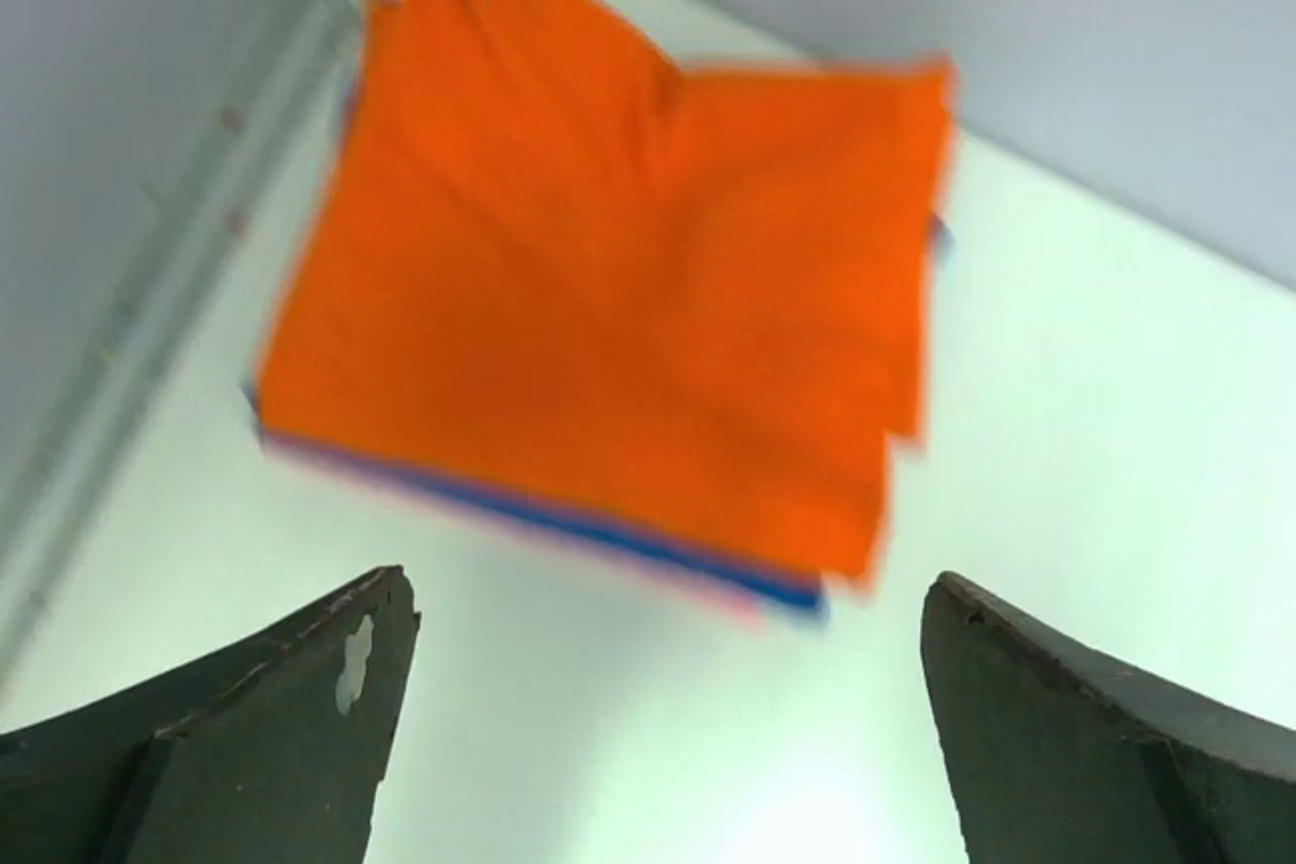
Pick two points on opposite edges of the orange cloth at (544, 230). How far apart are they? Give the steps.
Physical size ≈ 23.9 cm
Edges: (335, 173), (920, 333)
Size in the image = √((920 − 335)² + (333 − 173)²) = 606 px
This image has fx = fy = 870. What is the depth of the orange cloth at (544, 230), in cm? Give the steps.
Distance from the camera = focal length × physical size ÷ size in the image = 870 × 23.9 ÷ 606 = 34.3 cm
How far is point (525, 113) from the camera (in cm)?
35.4
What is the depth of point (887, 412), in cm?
34.5
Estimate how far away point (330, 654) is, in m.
0.114
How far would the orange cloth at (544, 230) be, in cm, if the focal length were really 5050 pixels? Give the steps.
Distance from the camera = focal length × physical size ÷ size in the image = 5050 × 23.9 ÷ 606 = 199.2 cm
